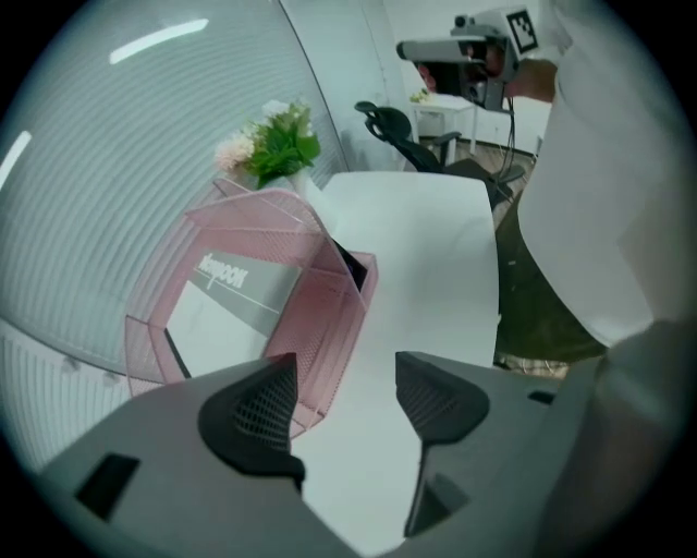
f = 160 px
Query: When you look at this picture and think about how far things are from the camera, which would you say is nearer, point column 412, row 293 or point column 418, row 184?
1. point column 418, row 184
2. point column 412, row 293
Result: 2
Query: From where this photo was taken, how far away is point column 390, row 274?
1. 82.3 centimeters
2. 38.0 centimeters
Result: 2
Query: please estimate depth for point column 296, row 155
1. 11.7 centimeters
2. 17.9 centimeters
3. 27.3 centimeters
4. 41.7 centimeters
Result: 3
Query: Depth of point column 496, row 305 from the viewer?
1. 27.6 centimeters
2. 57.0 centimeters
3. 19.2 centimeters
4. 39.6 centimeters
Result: 1
